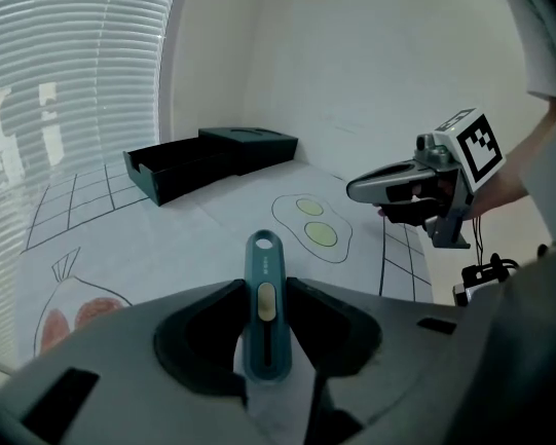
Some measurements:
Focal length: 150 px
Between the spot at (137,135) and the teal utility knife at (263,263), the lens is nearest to the teal utility knife at (263,263).
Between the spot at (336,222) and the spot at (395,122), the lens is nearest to the spot at (336,222).
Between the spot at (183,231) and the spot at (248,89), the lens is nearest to the spot at (183,231).
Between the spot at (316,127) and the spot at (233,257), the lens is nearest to the spot at (233,257).
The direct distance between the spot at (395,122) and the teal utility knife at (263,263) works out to 42.7 centimeters.
